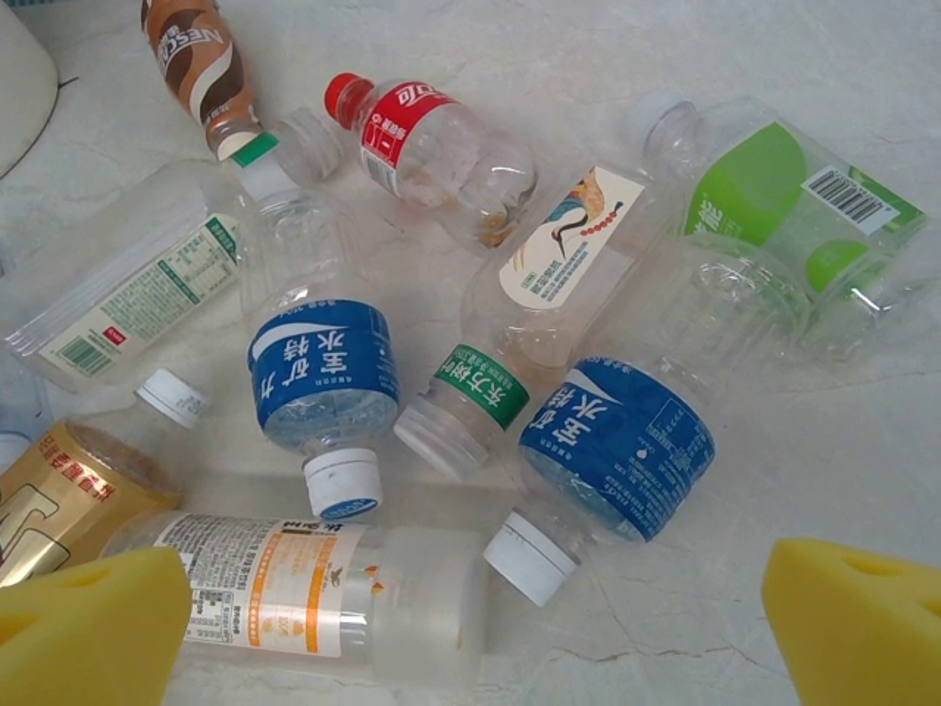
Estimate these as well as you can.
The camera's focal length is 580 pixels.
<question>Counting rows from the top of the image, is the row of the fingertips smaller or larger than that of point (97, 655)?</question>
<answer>smaller</answer>
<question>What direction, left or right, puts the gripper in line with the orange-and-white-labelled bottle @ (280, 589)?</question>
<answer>left</answer>
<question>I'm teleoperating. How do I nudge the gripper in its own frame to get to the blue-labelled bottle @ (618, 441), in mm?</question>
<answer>52 to the right, then 44 down, then 100 forward</answer>
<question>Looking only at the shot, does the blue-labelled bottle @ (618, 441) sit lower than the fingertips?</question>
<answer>no</answer>
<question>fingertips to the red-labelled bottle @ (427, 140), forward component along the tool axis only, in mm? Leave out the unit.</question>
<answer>243</answer>
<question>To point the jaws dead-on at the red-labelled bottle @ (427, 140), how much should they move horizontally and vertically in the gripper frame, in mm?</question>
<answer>21 to the left, then 41 up</answer>
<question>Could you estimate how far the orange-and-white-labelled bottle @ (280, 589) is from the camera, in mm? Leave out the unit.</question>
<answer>207</answer>
